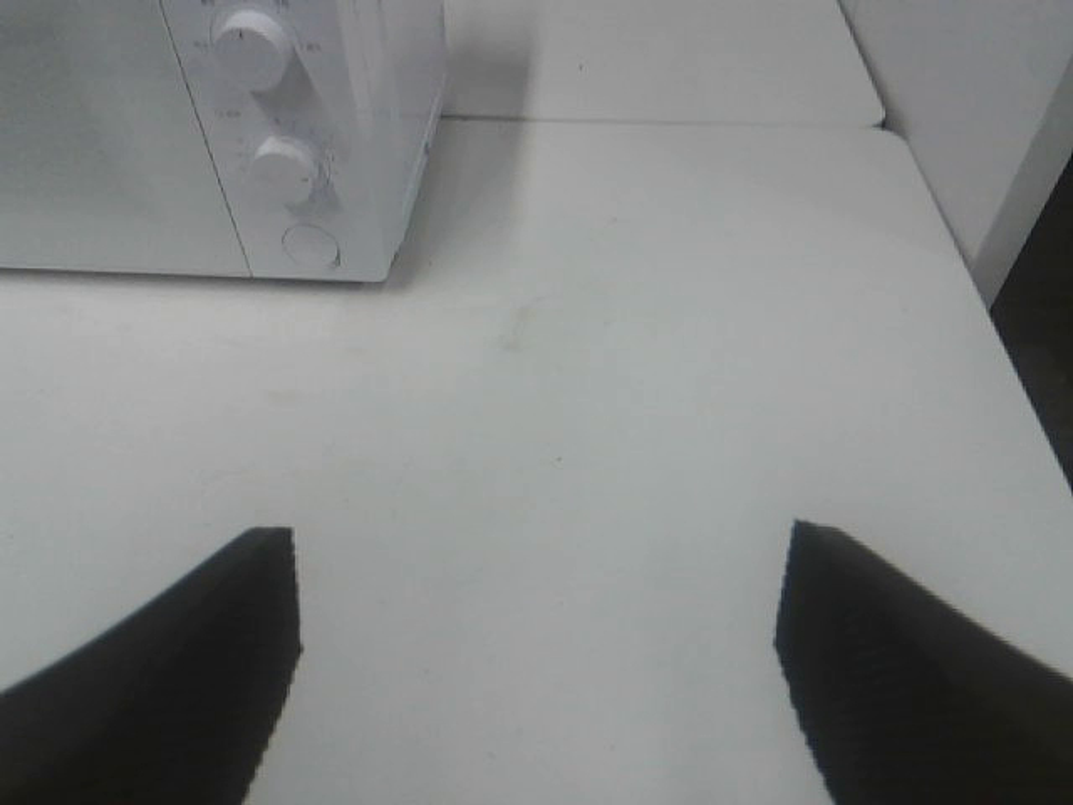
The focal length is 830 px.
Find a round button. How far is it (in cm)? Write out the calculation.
Location: (311, 247)
Edges: (284, 247), (337, 247)
Span in the image = 337 - 284 = 53 px
Actual span ≈ 3.5 cm
Distance from the camera = focal length · actual span / span in the image = 830 · 3.5 / 53 = 54.8 cm
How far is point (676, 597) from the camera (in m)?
0.419
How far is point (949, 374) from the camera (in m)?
0.523
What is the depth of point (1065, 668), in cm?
39.4
